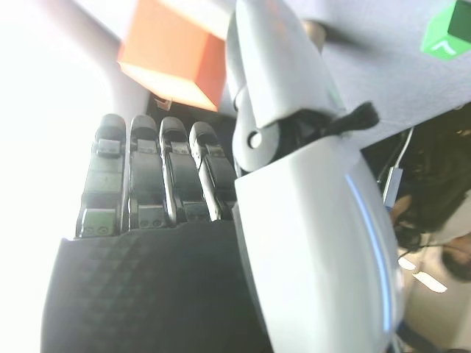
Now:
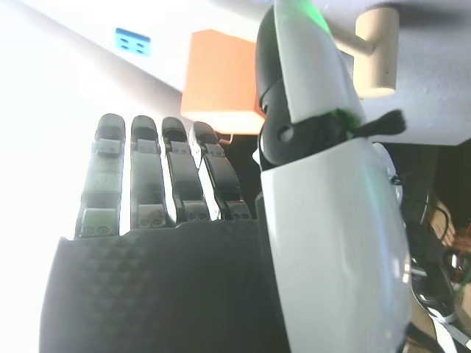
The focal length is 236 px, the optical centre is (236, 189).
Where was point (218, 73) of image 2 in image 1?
[166, 35]
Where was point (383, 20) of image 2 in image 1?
[313, 35]
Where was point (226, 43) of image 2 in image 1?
[179, 7]
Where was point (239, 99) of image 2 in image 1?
[182, 67]
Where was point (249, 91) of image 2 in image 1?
[192, 61]
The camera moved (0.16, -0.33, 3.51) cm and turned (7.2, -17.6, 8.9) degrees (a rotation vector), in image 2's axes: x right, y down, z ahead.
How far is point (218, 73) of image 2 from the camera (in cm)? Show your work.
Same point in image 1: (166, 35)
Lens distortion: too large to triangulate
Depth by eye: about 25.3 cm
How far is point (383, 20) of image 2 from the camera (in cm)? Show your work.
Same point in image 1: (313, 35)
Lens distortion: too large to triangulate
Depth by eye: about 19.1 cm
